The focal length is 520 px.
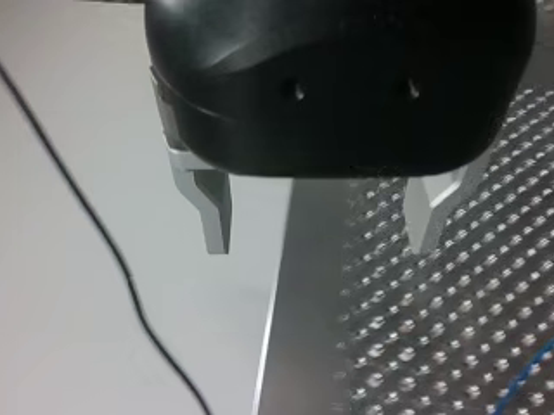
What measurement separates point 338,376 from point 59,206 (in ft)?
0.872

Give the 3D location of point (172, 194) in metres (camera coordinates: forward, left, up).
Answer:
(0.444, 0.088, 0.011)

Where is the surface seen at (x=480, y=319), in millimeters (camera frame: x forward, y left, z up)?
(360, -140, -77)

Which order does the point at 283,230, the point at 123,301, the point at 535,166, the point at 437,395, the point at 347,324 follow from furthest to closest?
the point at 535,166 → the point at 283,230 → the point at 123,301 → the point at 347,324 → the point at 437,395

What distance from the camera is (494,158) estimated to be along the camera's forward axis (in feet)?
1.468

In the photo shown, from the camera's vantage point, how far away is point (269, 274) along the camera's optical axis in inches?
15.37

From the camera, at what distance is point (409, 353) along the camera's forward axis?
34.5 centimetres

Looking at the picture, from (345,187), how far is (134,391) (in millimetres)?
221

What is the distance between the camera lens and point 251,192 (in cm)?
44.1

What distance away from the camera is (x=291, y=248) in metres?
0.396

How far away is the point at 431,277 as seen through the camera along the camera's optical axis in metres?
0.384

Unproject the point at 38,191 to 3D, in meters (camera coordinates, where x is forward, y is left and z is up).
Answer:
(0.450, 0.202, 0.014)

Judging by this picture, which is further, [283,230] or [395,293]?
[283,230]

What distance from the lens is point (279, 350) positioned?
34.8 centimetres

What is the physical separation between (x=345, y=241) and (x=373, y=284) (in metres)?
0.041

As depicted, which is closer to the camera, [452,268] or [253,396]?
[253,396]

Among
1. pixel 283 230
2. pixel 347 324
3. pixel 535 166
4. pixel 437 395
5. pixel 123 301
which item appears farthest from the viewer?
pixel 535 166

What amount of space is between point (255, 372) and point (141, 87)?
1.056 feet

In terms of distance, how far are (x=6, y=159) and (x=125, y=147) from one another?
10.5 cm

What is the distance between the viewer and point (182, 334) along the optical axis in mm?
364

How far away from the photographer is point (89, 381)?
0.346 metres

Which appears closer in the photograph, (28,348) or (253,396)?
(253,396)
